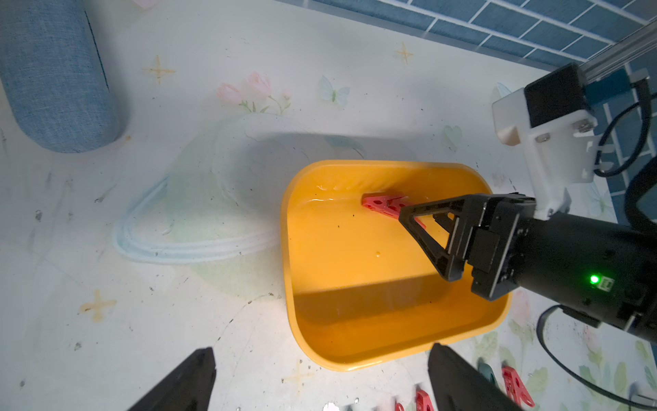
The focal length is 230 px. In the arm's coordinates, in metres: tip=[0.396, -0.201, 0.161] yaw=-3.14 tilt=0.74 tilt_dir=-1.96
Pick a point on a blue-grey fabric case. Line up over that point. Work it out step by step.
Blue-grey fabric case: at (53, 71)
Going straight down, the gripper lands at: (285, 314)
Gap right in the image: about -0.181 m
Gap up in the image: about 0.172 m
Image right, in the arm's axes = (cos(yaw), sin(yaw)) = (cos(-3.14), sin(-3.14)) = (-1.000, -0.002)
Image up, in the arm's axes = (-sin(yaw), cos(yaw)) = (0.002, -1.000)
Move = gap right * image right + gap up * image up = -0.181 * (-1.000, -0.002) + 0.172 * (0.002, -1.000) = (0.181, -0.172) m
New position = tip + move = (0.396, -0.201) + (0.181, -0.172) = (0.577, -0.373) m
Distance to move = sqrt(0.181^2 + (-0.172)^2) = 0.250 m
Lined up already (within 0.02 m)? 0.250 >= 0.02, so no
